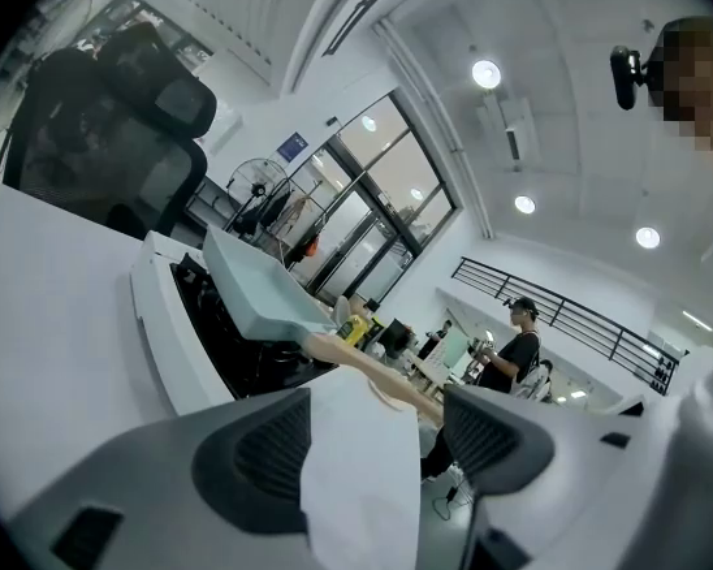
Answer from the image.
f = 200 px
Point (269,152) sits 2.70 m from the camera.
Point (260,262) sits 0.36 m from the camera.
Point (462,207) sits 4.96 m from the camera.
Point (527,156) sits 2.79 m from the camera.
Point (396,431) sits 0.39 m from the camera.
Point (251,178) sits 2.72 m from the camera.
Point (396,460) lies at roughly 0.29 m from the camera.
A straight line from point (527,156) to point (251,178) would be 5.20 m long.
